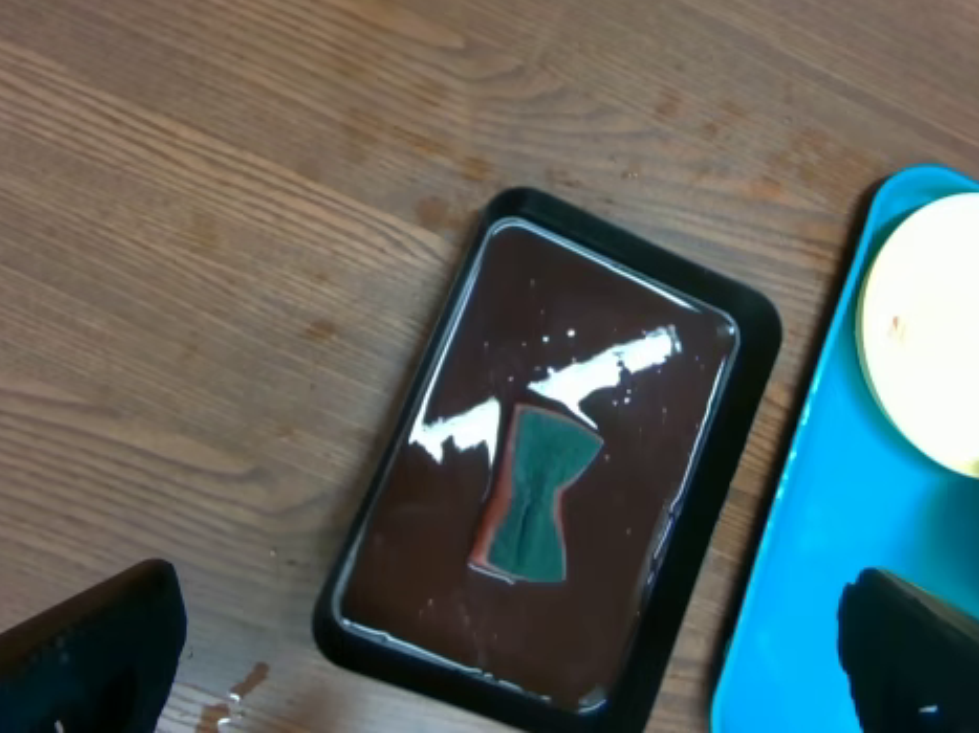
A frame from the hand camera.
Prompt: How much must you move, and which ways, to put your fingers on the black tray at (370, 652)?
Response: Left 0.078 m; down 0.236 m; forward 0.192 m

